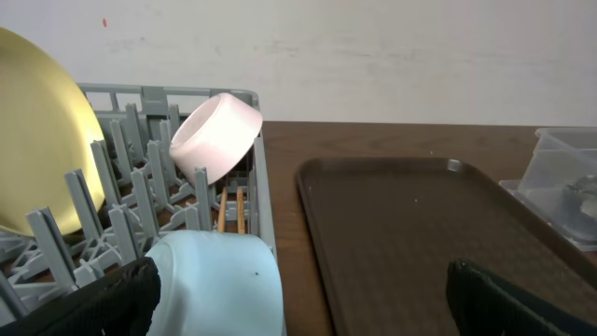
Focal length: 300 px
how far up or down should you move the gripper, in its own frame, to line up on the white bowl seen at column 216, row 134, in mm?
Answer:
Down: 34 millimeters.
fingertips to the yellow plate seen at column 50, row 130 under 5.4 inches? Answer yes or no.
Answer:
No.
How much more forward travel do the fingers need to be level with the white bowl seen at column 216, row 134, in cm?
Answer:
About 22.5 centimeters.
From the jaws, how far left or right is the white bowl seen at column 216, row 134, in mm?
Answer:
Left: 87 millimeters.
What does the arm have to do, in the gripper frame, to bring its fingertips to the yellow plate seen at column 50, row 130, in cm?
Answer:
Left: 25.2 centimeters, then down: 2.6 centimeters, then forward: 21.7 centimeters.
